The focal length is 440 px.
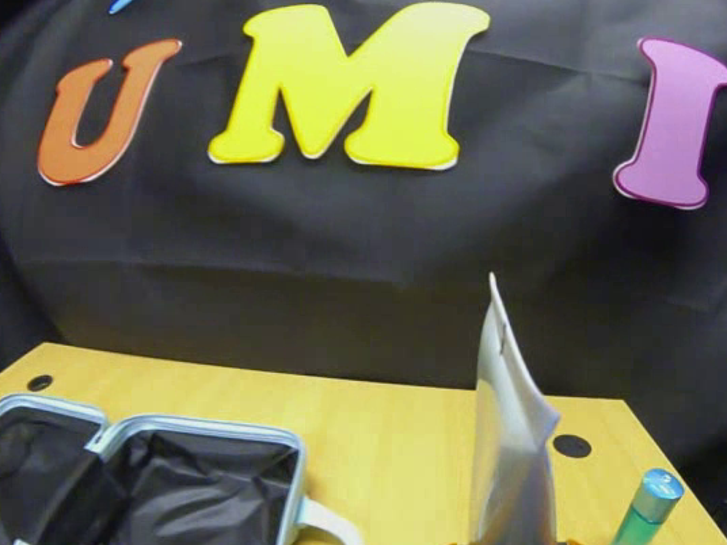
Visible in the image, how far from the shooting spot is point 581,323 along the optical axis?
1.768 ft

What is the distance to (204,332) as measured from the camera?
25.33 inches

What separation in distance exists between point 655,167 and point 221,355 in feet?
2.30

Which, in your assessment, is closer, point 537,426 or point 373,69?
point 537,426

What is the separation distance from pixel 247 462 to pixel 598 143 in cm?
59.4

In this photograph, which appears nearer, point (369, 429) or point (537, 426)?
point (537, 426)

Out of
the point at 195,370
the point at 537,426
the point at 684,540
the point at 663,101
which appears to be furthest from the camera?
the point at 195,370

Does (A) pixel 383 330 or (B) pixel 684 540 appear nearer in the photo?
(B) pixel 684 540

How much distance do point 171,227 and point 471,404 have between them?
541mm

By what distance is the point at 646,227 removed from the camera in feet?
1.61

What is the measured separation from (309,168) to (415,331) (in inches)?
11.46

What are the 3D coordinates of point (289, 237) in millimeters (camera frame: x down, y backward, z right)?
(-55, -582, -102)

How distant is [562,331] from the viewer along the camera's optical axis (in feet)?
1.80

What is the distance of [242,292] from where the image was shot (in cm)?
61.2

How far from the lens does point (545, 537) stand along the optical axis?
82 mm

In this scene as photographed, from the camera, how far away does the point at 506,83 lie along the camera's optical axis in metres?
0.50

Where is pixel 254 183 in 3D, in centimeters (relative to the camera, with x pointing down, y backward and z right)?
(-14.2, -57.9, -15.8)

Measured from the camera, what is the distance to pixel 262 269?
1.961 ft

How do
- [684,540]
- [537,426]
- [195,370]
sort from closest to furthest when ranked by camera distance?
1. [537,426]
2. [684,540]
3. [195,370]

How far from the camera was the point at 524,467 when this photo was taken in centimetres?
7.8

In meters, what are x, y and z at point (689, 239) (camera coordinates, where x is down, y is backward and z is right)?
(-0.078, -0.477, 0.441)

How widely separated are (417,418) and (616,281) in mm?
348
